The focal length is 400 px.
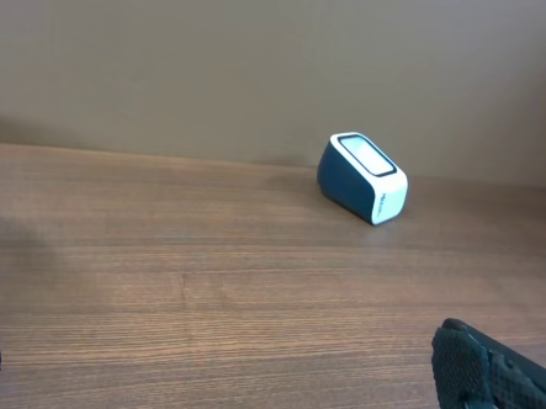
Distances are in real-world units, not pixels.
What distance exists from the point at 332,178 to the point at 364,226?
0.273 feet

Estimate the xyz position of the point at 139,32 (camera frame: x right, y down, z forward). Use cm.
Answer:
(-17.5, -22.7, 50.8)

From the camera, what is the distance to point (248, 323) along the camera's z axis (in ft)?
1.137

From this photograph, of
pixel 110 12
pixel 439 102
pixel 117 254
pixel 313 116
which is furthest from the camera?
pixel 439 102

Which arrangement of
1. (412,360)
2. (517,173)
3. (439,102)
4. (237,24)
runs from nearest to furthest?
(412,360)
(237,24)
(439,102)
(517,173)

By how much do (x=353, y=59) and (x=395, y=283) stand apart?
1.128 ft

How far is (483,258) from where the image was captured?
563 millimetres

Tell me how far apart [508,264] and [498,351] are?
55.6cm

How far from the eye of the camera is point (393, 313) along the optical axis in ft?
1.348

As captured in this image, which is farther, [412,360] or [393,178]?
[393,178]

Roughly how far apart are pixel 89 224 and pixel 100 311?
128 millimetres

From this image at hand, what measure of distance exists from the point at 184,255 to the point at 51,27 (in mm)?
341

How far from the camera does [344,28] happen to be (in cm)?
58.7

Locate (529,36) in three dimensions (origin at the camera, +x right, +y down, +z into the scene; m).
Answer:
(0.404, -0.268, 0.682)

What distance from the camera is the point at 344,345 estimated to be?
1.158ft

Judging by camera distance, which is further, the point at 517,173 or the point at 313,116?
the point at 517,173

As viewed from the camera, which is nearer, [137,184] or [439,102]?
[137,184]

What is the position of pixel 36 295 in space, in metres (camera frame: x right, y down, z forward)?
(-0.196, 0.076, 0.311)

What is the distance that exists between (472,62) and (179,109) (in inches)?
18.71

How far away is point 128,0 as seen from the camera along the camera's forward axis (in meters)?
0.484

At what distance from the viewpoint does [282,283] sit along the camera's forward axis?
40.7 centimetres

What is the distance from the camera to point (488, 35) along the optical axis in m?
0.659

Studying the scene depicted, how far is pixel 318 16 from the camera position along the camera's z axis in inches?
22.28
